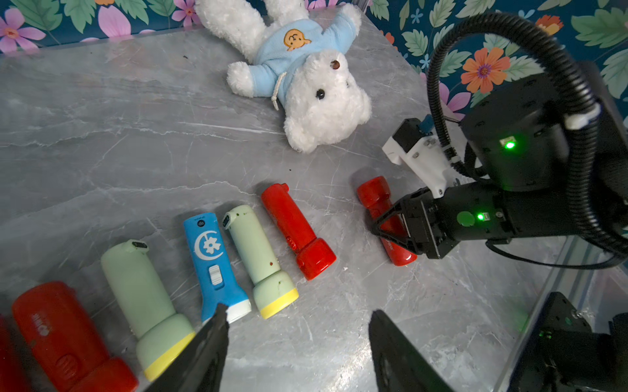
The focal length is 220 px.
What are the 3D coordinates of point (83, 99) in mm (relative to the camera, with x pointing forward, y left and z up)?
(299, 300, 126)

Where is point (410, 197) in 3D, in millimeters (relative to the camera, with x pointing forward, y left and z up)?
(245, -119, -1)

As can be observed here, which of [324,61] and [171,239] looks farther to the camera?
[324,61]

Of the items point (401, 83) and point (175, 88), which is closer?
point (175, 88)

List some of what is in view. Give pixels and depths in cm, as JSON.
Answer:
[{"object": "red flashlight", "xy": [295, 231], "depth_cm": 27.0}]

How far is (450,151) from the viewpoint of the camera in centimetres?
19.4

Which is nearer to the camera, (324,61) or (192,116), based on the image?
(324,61)

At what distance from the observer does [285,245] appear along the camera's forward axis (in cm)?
29.5

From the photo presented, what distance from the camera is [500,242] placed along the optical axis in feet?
0.667

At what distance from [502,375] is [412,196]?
281 millimetres

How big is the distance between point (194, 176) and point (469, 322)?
43.8cm

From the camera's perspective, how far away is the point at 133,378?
192mm

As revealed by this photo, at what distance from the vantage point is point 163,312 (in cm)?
20.5

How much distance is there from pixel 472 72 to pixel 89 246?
2.389 feet

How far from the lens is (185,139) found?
0.315m

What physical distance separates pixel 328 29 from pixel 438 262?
0.383m

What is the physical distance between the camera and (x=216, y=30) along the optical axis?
13.83 inches

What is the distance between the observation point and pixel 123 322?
8.59 inches
